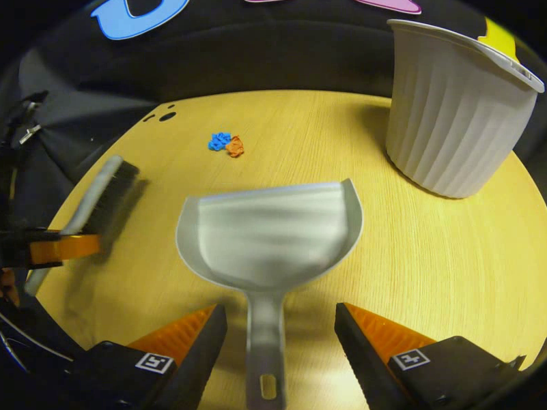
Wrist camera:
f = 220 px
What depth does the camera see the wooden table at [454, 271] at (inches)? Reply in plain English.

The estimated depth of the wooden table at [454, 271] from the camera is 6.8 inches.

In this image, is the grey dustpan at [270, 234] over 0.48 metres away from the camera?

no

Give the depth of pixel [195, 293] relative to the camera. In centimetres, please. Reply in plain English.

Seen from the camera, pixel [195, 293] lies at a depth of 20.4 centimetres.

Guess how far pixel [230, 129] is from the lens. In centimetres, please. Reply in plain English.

Pixel [230, 129] is at a depth of 38.8 centimetres.

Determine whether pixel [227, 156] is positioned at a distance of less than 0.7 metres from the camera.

yes

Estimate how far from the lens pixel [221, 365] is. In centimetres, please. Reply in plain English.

The camera is separated from pixel [221, 365] by 15.2 centimetres.

